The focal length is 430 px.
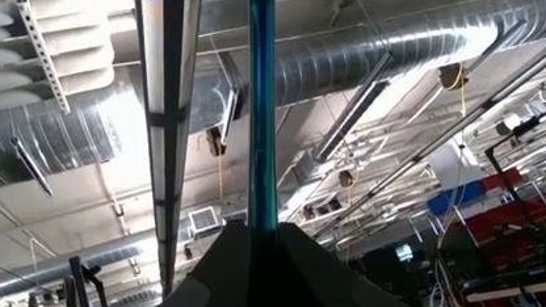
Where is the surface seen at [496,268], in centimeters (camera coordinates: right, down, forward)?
(172.6, 89.7, 349.6)

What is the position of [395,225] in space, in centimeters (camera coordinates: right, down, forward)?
(134.4, 79.8, 490.0)

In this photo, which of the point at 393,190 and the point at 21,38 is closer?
the point at 21,38

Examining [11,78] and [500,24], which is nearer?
[11,78]

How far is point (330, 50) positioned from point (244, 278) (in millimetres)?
2773

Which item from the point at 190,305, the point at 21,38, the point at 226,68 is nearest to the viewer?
the point at 190,305

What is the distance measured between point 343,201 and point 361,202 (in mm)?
206

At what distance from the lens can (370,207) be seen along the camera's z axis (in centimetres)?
501.5

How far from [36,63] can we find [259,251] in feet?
7.774

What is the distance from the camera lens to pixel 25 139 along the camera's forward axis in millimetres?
2237

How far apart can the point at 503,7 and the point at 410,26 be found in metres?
0.751

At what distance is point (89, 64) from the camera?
2169mm

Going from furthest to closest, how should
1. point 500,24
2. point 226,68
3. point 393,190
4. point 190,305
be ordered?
1. point 393,190
2. point 500,24
3. point 226,68
4. point 190,305

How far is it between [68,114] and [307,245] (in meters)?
2.485

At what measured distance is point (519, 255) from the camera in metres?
3.397

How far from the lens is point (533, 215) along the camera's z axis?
3319 millimetres

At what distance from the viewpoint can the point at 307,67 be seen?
270.2 cm

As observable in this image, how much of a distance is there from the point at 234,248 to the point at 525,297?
3496mm

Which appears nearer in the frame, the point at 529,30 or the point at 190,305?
the point at 190,305

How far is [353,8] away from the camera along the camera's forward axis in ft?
9.530

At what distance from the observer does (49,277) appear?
4136 millimetres

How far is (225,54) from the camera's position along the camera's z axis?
2.600 metres

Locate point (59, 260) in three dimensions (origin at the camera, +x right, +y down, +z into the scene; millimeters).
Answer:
(-2213, 1109, 4167)
